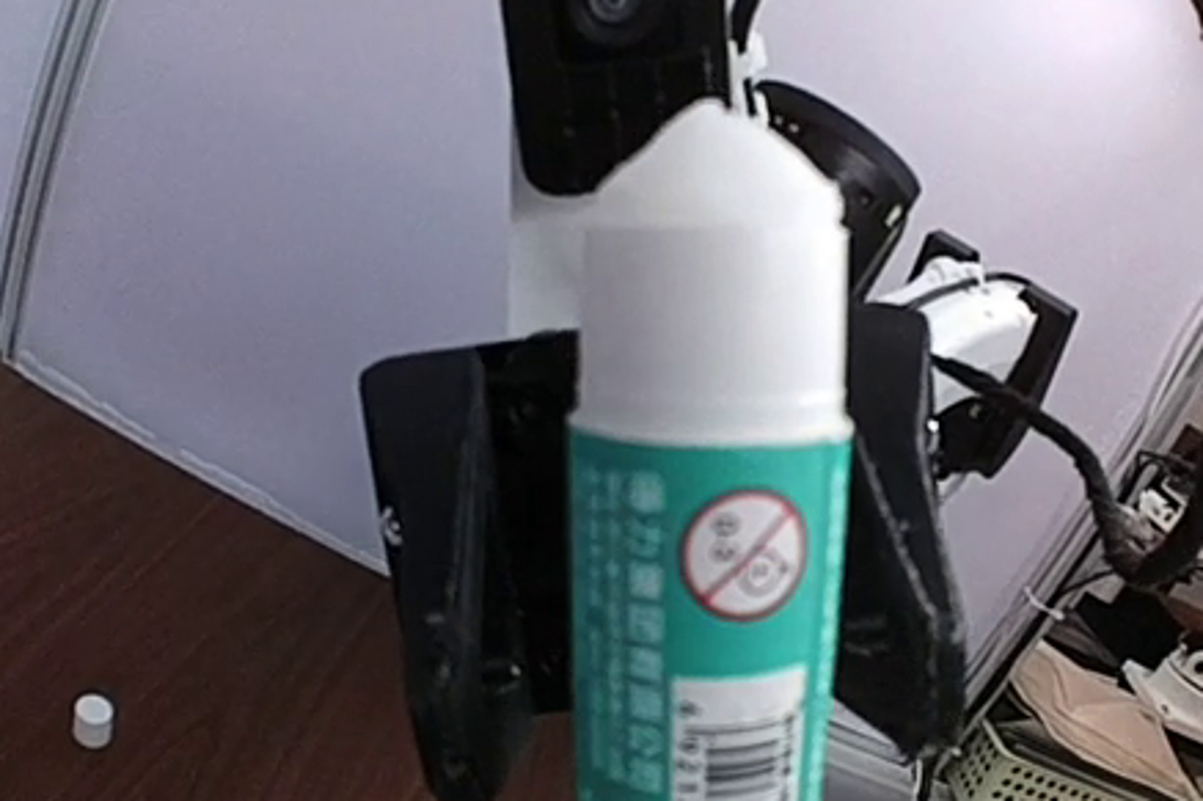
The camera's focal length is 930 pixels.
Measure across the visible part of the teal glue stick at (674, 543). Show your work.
True size ~ 2.2 cm
Opposite edges: (571, 543), (843, 543)
Apparent size = 843 - 571 = 272 px
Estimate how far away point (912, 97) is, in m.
0.668
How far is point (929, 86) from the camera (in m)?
0.664
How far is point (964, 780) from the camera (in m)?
0.812
